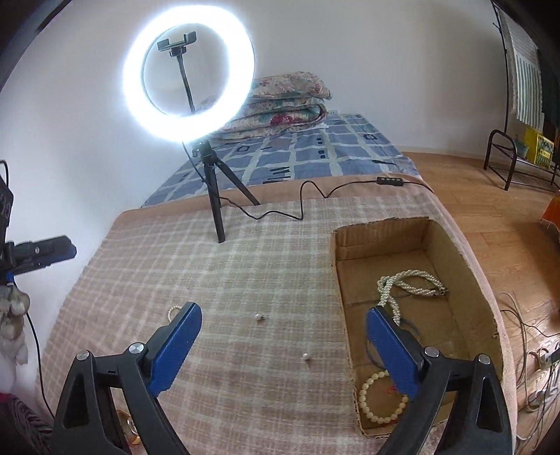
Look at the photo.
(1) How far from the spot at pixel (422, 132) is the spot at pixel (387, 209) in cm? A rough figure will do.
Solution: 147 cm
(2) Along the viewing direction, how far away is the spot at pixel (387, 209) in cm? A rough figure will do.
Solution: 41 cm
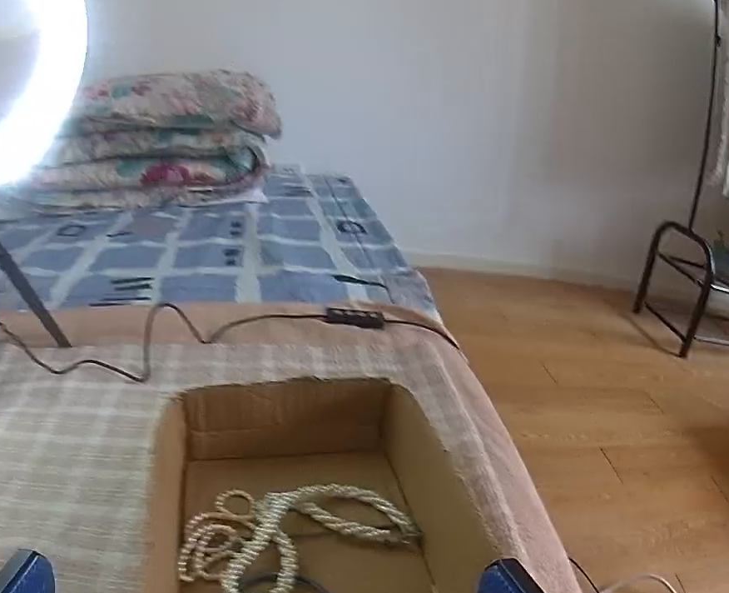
(3) How far from the spot at pixel (58, 251) is the spot at pixel (693, 480) in cm? A rough figure will do.
Solution: 139 cm
(4) Along the viewing direction, how far away is the spot at pixel (205, 441) in cm? A rough figure will do.
Solution: 35 cm
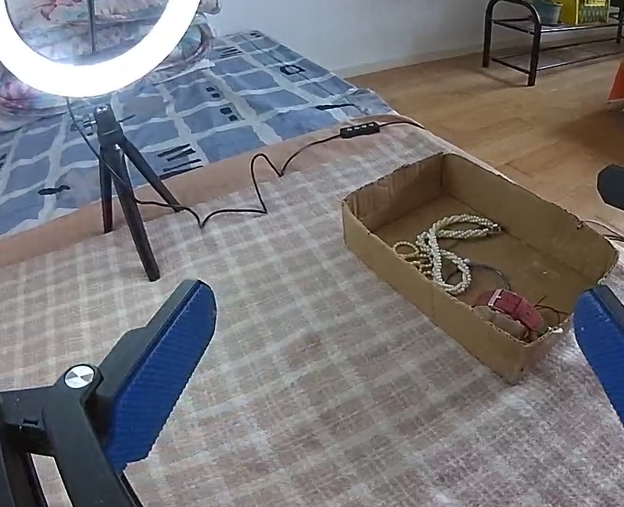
(5) How far from the spot at pixel (237, 207) is the spot at pixel (534, 349) in cm? A rough figure will do.
Solution: 42 cm
(6) Along the viewing direction, how far away is the spot at pixel (534, 349) in cm? A rough figure will do.
Solution: 31 cm
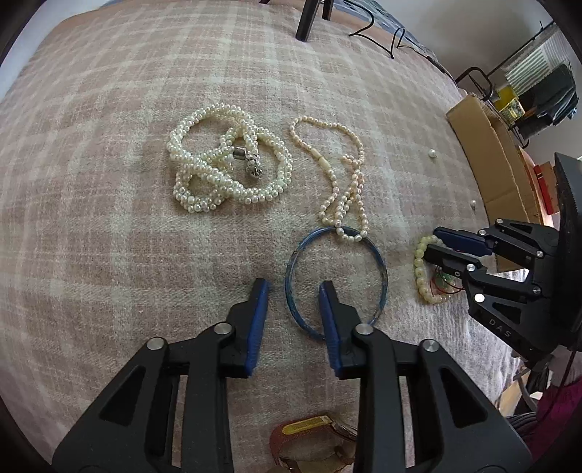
(7) How far from the spot at pixel (285, 233) is the spot at pixel (160, 316) in cm? A rough figure will do.
Solution: 8 cm
(8) Along the viewing direction, how far away is the spot at pixel (160, 316) in cm? A rough figure will do.
Solution: 10 cm
